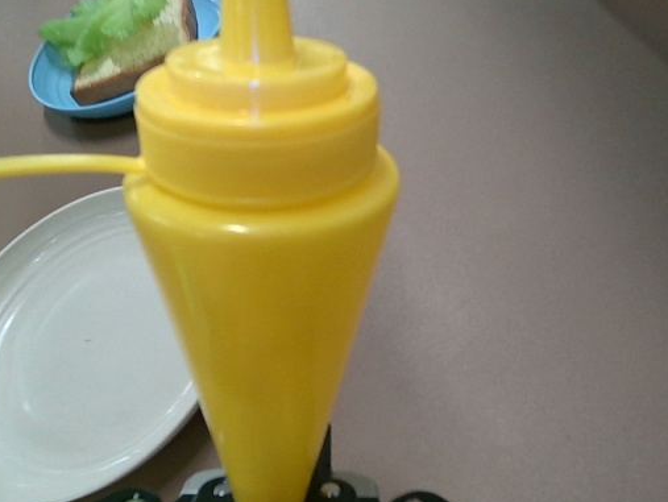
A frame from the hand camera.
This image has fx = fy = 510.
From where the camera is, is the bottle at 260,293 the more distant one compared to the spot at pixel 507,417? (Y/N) N
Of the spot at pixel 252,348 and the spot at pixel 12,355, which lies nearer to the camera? The spot at pixel 252,348
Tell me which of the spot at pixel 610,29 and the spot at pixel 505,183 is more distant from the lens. The spot at pixel 610,29
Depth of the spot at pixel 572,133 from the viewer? ~0.309 m
